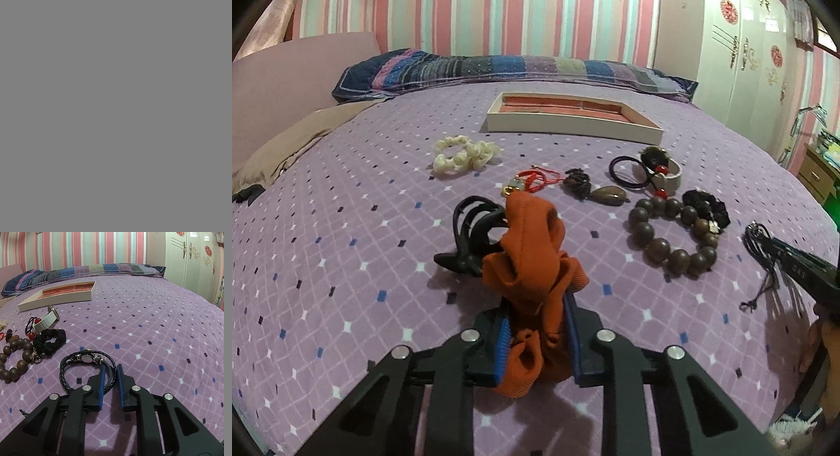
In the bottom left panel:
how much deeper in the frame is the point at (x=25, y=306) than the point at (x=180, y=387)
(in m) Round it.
0.20 metres
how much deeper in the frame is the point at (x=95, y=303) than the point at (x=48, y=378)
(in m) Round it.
0.19 metres
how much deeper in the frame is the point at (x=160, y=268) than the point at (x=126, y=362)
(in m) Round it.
0.90 metres
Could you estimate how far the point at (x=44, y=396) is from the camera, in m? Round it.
0.10 metres
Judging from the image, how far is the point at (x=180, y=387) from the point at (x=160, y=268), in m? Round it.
1.52 metres
